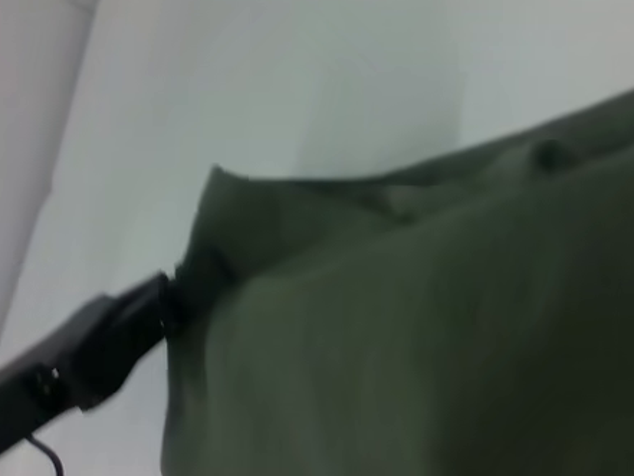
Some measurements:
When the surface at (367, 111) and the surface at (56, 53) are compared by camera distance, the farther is the surface at (56, 53).
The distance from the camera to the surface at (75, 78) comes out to 95.8 centimeters.
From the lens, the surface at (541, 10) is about 33.8 centimeters away.
